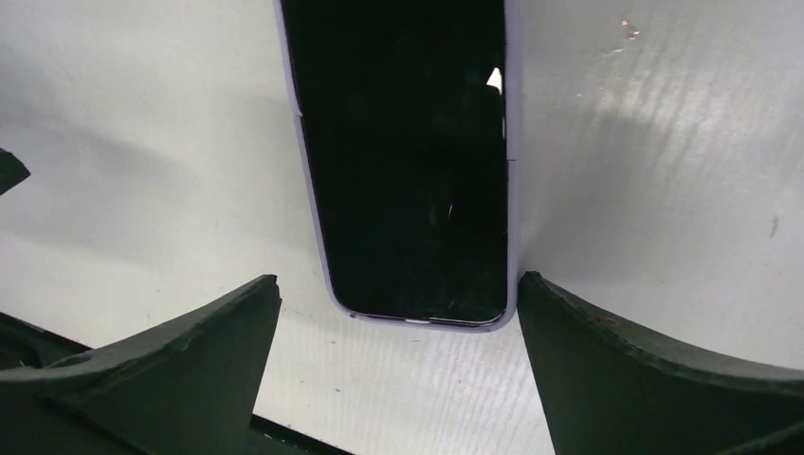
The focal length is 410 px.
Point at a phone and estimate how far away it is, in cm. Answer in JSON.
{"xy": [394, 63], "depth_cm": 13.4}
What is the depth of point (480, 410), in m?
0.186
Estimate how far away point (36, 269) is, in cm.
25.2
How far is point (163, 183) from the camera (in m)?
0.194
